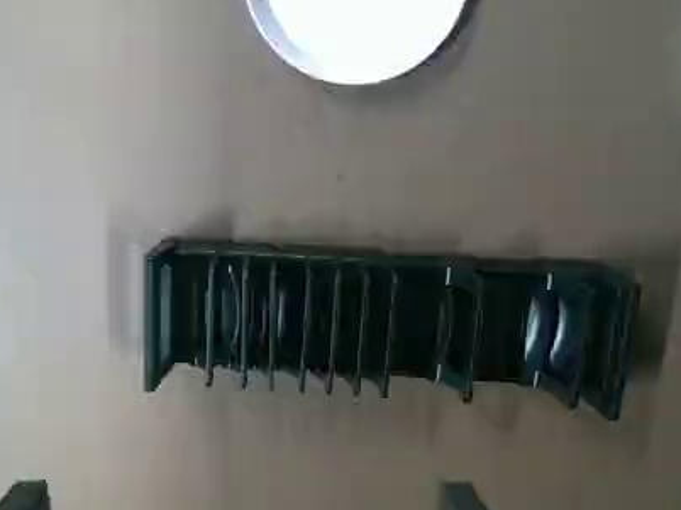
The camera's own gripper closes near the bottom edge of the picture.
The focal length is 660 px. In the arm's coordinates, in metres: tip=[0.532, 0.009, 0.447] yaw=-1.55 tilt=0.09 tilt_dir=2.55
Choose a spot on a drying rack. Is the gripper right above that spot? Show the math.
Drying rack: at (385, 329)
Going straight down, the gripper lands at: (303, 226)
Gap right in the picture ~ 0.071 m
Gap up in the picture ~ -0.085 m
Picture right, in the arm's axes = (cos(yaw), sin(yaw)) = (cos(-1.55), sin(-1.55)) = (0.021, -1.000)
Picture up, in the arm's axes = (-sin(yaw), cos(yaw)) = (1.000, 0.021)
Move = gap right * picture right + gap up * picture up = 0.071 * (0.021, -1.000) + (-0.085) * (1.000, 0.021) = (-0.084, -0.073) m
Target = tip + move = (0.532, 0.009) + (-0.084, -0.073) = (0.448, -0.064) m
Length of the move = sqrt((-0.084)**2 + (-0.073)**2) = 0.111 m
Lined up (within 0.02 m)? 0.111 >= 0.02, so no
